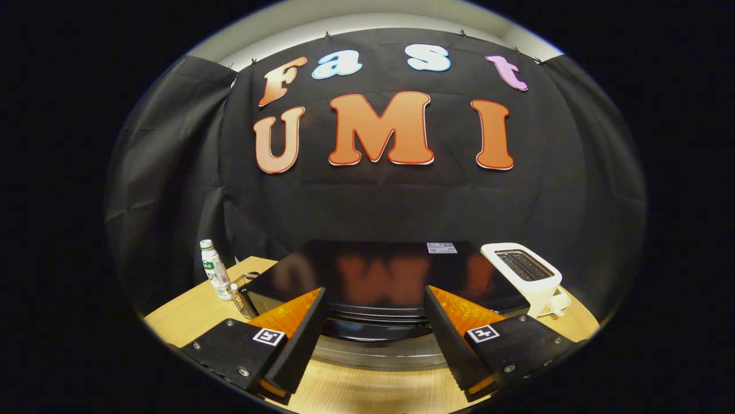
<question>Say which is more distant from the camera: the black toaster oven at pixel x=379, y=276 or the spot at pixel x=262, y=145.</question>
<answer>Probably the spot at pixel x=262, y=145.</answer>
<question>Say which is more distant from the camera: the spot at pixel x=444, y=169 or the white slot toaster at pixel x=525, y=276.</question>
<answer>Probably the spot at pixel x=444, y=169.</answer>
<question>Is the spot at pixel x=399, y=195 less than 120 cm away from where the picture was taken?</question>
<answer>Yep.</answer>
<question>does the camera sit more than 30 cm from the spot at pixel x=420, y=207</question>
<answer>Yep.</answer>
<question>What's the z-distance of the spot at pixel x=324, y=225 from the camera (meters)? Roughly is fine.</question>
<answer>About 0.64 m from the camera.</answer>
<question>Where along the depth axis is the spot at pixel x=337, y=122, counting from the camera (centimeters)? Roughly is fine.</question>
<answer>The spot at pixel x=337, y=122 sits about 55 cm away.</answer>
